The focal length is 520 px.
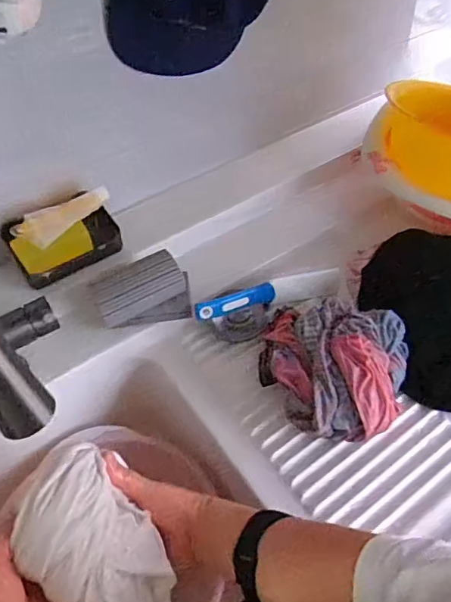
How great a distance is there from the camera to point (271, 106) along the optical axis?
77.2 cm

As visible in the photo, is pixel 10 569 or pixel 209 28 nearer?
pixel 10 569

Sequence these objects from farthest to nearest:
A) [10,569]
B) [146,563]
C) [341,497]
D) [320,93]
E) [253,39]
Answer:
[320,93] > [253,39] > [341,497] > [146,563] > [10,569]

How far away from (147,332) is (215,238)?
0.167 meters

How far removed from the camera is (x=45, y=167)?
0.701 metres

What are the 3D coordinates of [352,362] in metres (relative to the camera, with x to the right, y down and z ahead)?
(0.136, 0.065, 0.554)

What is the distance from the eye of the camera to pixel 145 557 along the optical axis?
0.461 meters

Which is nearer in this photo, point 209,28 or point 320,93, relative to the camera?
point 209,28

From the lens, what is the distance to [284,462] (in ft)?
1.854

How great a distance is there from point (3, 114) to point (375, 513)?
24.73 inches

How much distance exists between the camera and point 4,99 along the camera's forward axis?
633 millimetres

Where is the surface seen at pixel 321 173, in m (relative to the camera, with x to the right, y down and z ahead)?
(0.138, -0.183, 0.729)

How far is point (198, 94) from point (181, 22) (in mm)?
186

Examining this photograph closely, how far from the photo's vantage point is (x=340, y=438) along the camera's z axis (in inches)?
22.08

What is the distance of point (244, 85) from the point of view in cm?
74.1

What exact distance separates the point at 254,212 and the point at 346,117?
0.821ft

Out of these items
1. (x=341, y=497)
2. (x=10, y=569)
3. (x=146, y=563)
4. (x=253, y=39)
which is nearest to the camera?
(x=10, y=569)

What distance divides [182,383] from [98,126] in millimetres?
368

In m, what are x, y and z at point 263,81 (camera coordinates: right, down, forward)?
(0.057, -0.325, 0.747)

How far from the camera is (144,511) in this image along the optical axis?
0.506 meters

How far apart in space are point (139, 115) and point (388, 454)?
1.780 feet

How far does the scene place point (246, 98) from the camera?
752 millimetres

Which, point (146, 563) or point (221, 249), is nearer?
point (146, 563)
